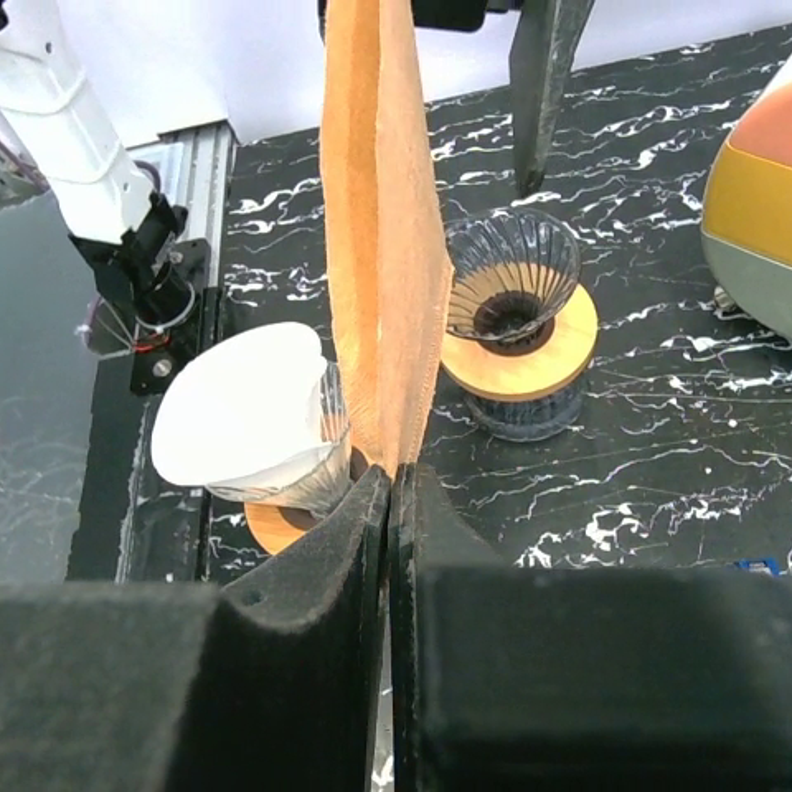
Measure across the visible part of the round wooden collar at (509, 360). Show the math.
Physical size: about 10.8 cm
Edge pixels: (455, 381), (596, 328)
Apparent size = sqrt((596 - 455)^2 + (381 - 328)^2) = 151 px
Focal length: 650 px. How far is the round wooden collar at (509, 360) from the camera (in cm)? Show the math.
Depth = focal length * physical size / apparent size = 650 * 10.8 / 151 = 46.5 cm
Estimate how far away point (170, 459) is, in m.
0.32
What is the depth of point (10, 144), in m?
0.83
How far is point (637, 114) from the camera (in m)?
0.73
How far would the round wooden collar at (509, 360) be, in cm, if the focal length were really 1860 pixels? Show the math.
Depth = focal length * physical size / apparent size = 1860 * 10.8 / 151 = 133.0 cm
